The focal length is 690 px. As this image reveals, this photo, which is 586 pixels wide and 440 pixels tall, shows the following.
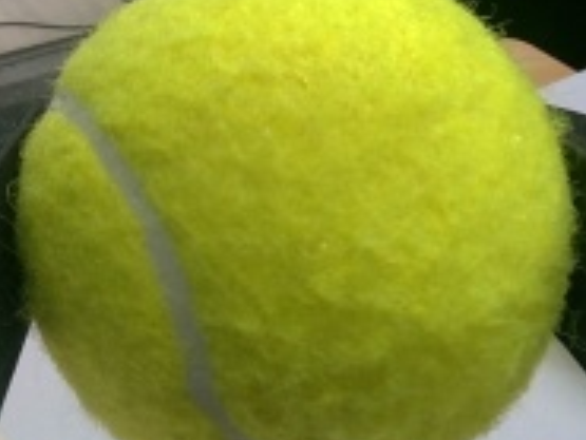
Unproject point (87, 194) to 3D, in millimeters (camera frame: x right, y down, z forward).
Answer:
(-23, -3, 76)

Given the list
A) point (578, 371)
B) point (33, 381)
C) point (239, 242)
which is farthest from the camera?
point (578, 371)

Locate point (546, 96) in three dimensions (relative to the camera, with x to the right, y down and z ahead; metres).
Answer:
(0.215, -0.106, 0.607)

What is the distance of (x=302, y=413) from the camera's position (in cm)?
7.4

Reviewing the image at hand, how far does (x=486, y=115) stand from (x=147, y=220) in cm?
3.9

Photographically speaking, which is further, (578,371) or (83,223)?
(578,371)

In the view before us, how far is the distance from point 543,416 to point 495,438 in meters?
0.033

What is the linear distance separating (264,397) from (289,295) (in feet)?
0.039

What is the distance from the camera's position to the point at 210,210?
7.0 centimetres

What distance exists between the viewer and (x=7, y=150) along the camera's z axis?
3.51 inches

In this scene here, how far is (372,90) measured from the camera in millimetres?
72

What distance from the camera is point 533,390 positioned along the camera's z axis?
0.379 m

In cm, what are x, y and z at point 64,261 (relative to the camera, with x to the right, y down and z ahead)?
(-2.7, 0.5, 7.9)

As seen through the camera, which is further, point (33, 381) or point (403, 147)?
point (33, 381)

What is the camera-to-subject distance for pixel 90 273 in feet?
0.252

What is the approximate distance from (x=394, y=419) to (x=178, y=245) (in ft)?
0.098

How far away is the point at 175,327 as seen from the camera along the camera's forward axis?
7.3 cm

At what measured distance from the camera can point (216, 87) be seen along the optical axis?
7.1cm

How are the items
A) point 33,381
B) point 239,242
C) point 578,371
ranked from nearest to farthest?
point 239,242, point 33,381, point 578,371

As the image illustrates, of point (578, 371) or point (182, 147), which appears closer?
point (182, 147)

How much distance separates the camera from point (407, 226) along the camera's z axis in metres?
0.071

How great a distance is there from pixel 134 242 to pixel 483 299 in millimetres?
38

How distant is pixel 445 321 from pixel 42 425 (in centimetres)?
28.7
